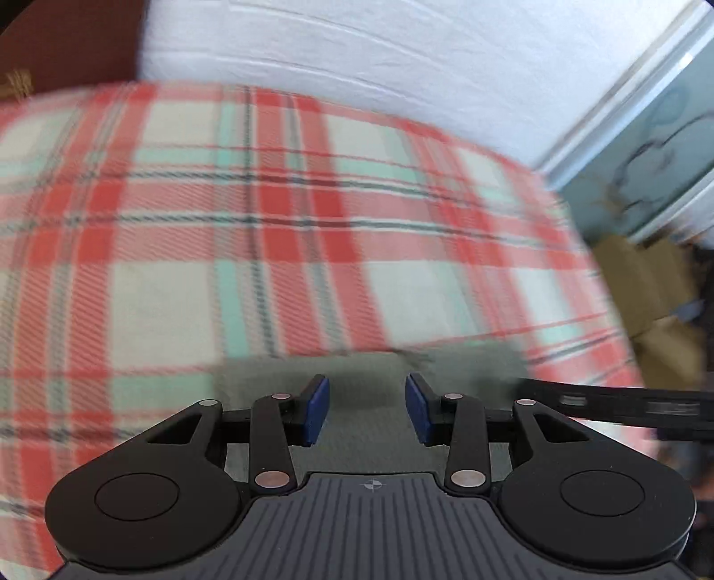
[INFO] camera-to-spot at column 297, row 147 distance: 12 in
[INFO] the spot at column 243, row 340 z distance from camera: 8 in
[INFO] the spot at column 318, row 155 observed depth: 13 in
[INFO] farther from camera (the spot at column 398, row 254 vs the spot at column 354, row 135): The spot at column 354, row 135
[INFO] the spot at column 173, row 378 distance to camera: 7 in
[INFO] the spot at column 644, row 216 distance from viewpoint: 41 in
